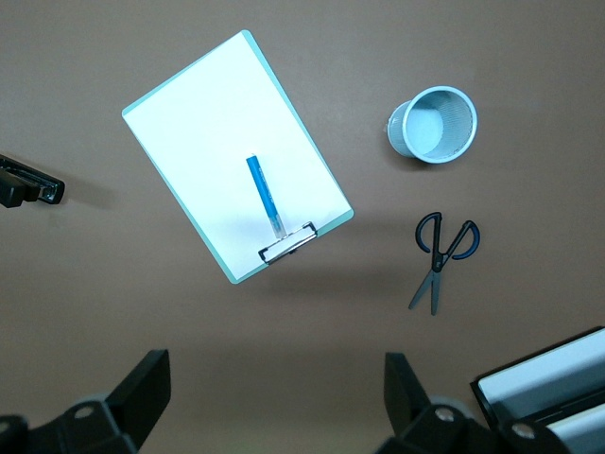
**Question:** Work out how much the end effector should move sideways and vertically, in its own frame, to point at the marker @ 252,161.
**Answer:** In the gripper's frame, pointing the fingers straight at the marker @ 252,161 calls for a shift of 6.1 centimeters to the left and 11.4 centimeters up.

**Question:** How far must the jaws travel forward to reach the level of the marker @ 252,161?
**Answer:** 38.1 centimeters in the pointing direction.

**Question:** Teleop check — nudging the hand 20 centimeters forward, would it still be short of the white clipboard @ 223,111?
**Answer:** yes

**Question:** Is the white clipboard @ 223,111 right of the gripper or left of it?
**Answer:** My answer: left.

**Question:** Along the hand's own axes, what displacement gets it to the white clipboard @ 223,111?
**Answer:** It's 10.4 centimeters to the left, 18.7 centimeters up and 39.1 centimeters forward in the gripper's frame.

